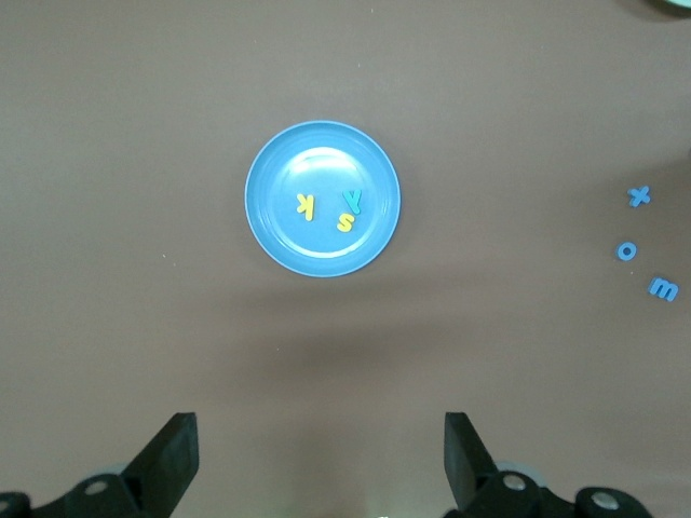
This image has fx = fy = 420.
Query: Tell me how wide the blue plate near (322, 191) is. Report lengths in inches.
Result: ~7.7 in.
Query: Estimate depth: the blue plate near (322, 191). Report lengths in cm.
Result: ~54.8 cm.
